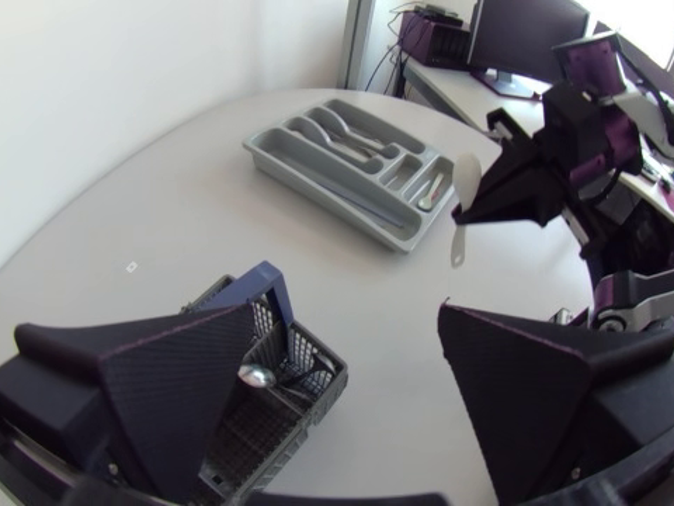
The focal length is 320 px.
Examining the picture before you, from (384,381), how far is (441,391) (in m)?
0.08

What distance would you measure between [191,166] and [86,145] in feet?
0.81

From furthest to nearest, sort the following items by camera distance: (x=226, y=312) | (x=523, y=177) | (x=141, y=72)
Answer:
(x=141, y=72)
(x=523, y=177)
(x=226, y=312)

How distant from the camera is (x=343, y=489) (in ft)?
0.93

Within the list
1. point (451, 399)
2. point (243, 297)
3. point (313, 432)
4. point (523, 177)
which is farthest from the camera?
point (451, 399)

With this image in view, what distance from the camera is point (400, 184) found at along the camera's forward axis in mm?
582

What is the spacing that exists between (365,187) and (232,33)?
0.56 meters

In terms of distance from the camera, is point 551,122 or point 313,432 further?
point 313,432

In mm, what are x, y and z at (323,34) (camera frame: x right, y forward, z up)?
(-53, 958, 788)

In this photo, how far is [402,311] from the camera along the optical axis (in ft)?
1.43

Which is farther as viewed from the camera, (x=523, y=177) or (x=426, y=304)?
(x=426, y=304)

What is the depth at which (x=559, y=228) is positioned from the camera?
585mm

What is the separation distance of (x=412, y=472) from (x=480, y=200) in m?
0.31

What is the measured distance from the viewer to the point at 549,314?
0.45 metres

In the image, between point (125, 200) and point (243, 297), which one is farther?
point (125, 200)

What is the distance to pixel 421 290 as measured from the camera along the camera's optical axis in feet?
1.51

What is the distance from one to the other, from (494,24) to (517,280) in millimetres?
948

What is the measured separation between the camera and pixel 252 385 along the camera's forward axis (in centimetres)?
24.1

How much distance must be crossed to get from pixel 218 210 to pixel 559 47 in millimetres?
531

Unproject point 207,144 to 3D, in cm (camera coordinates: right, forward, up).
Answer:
(-28.8, 62.9, 23.5)

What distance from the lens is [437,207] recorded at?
1.718 ft

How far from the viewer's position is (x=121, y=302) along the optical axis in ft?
1.26

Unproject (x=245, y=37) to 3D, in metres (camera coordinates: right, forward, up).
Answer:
(-0.254, 0.690, 0.575)
